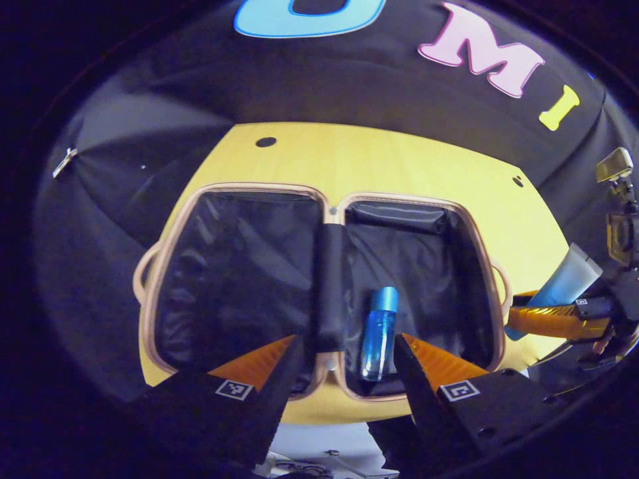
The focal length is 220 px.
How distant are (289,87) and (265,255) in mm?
469

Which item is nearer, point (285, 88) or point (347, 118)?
point (285, 88)

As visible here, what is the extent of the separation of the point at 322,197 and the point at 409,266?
183 millimetres

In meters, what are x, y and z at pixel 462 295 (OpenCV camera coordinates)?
(0.219, 0.100, 0.267)

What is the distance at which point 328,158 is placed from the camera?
496 millimetres

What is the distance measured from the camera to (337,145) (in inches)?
20.73

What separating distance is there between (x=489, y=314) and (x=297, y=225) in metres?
0.326

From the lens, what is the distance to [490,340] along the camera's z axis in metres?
0.185

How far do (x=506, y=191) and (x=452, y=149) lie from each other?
24.8 centimetres

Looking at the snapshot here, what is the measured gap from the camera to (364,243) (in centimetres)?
33.2

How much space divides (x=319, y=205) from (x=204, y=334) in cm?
28.6

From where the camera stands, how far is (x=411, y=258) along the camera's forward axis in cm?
31.9

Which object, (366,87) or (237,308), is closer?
(237,308)

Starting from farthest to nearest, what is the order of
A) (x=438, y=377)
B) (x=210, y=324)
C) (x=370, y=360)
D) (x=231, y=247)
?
(x=231, y=247)
(x=210, y=324)
(x=370, y=360)
(x=438, y=377)

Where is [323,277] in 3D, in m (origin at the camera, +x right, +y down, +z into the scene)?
(0.004, 0.051, 0.253)

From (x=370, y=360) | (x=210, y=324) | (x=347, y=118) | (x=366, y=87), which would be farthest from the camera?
(x=347, y=118)

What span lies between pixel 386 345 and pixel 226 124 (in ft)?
2.460

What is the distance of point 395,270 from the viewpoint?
0.309m

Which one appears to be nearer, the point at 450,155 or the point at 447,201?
the point at 447,201

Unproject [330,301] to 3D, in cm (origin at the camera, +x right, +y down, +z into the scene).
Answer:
(1.1, 8.1, 23.4)

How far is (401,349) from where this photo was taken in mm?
113

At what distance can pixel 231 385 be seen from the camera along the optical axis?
0.066 m

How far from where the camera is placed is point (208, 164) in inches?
19.21
